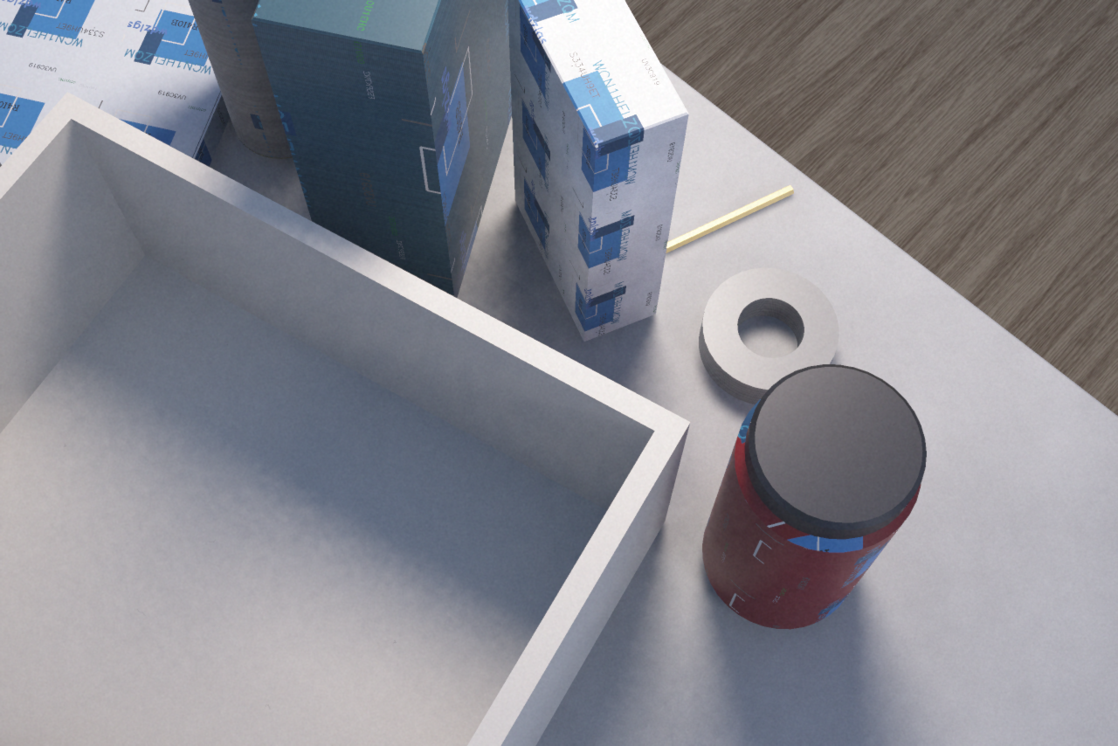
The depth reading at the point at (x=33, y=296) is 612 mm.
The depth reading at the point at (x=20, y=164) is 565 mm.
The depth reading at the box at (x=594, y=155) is 519 mm.
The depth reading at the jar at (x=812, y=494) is 486 mm.
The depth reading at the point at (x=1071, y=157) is 1814 mm.
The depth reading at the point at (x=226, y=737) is 584 mm.
